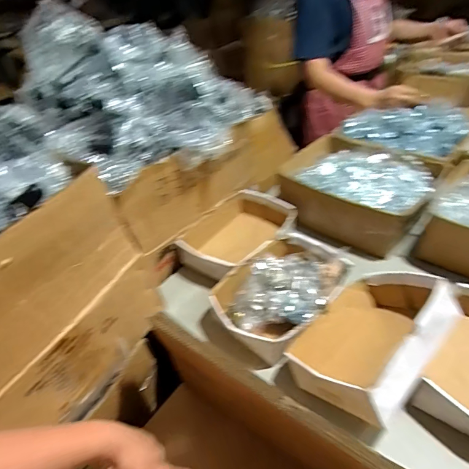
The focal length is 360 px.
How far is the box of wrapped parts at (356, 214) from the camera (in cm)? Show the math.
Endpoints: (284, 164), (407, 232)
True size ≈ 34.6 cm
Size in the image = √((407 − 284)² + (232 − 164)²) = 141 px
Depth = focal length × true size / size in the image = 360 × 34.6 / 141 = 88.3 cm
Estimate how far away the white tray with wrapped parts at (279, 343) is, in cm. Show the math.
Endpoints: (320, 242), (235, 339)
True size ≈ 24.9 cm
Size in the image = √((320 − 235)² + (339 − 242)²) = 129 px
Depth = focal length × true size / size in the image = 360 × 24.9 / 129 = 69.5 cm
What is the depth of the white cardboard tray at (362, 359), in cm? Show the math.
Endpoints: (418, 273), (334, 406)
True size ≈ 25.2 cm
Size in the image = √((418 − 334)² + (406 − 273)²) = 157 px
Depth = focal length × true size / size in the image = 360 × 25.2 / 157 = 57.8 cm
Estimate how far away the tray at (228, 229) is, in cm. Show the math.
Endpoints: (183, 265), (280, 198)
True size ≈ 27.2 cm
Size in the image = √((280 − 183)² + (265 − 198)²) = 118 px
Depth = focal length × true size / size in the image = 360 × 27.2 / 118 = 83.0 cm
